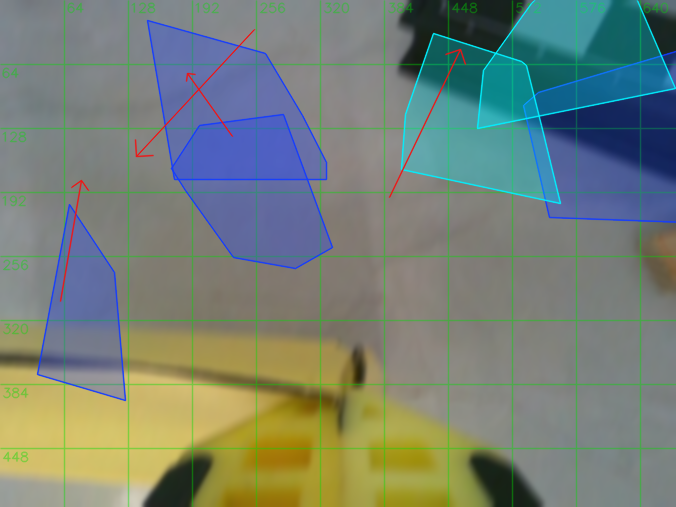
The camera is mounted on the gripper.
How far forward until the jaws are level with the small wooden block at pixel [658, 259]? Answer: 124 millimetres
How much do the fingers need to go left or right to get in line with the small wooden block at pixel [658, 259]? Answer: Right: 167 millimetres
